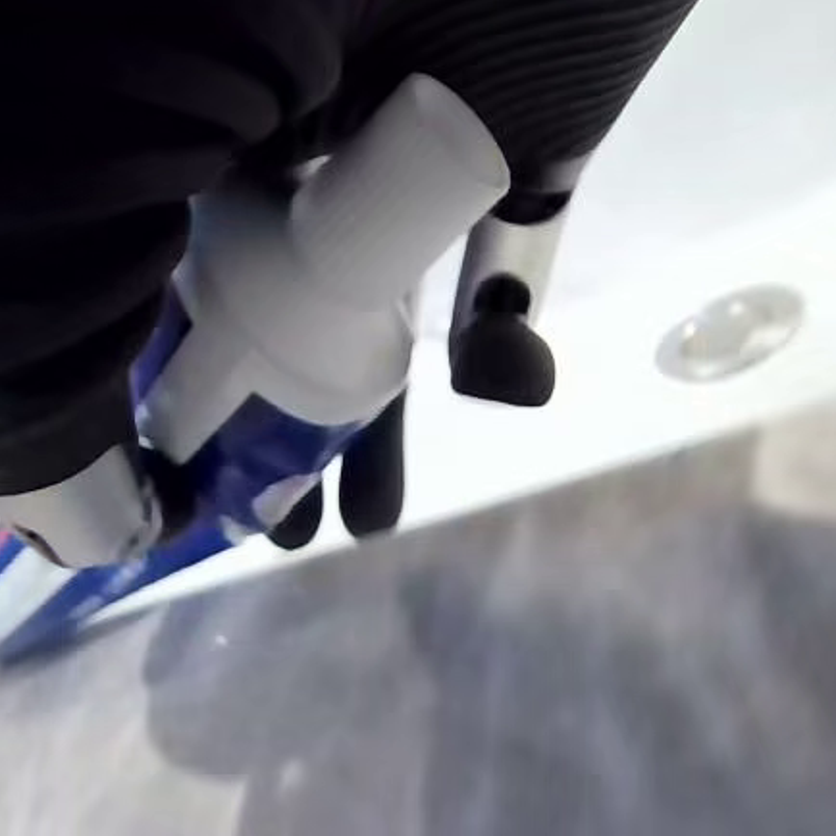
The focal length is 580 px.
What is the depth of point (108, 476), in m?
0.084
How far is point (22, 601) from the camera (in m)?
0.161
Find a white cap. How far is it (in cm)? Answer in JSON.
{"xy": [420, 172], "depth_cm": 7.2}
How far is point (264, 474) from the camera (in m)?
0.107
